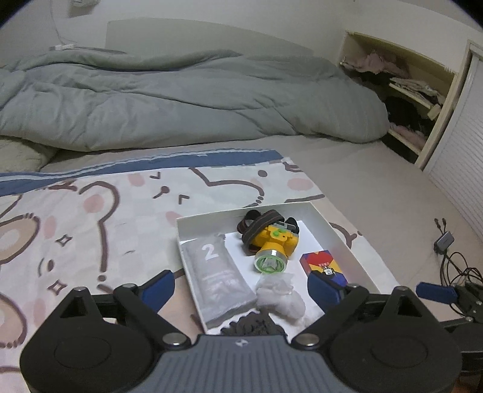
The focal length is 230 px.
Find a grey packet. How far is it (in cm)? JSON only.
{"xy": [222, 293], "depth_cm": 29.3}
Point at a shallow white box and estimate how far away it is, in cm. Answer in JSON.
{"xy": [317, 235], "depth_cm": 43.1}
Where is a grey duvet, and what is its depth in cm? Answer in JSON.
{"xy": [83, 100], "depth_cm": 45.6}
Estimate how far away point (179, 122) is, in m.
0.583
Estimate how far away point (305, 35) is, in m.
0.970
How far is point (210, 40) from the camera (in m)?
0.829
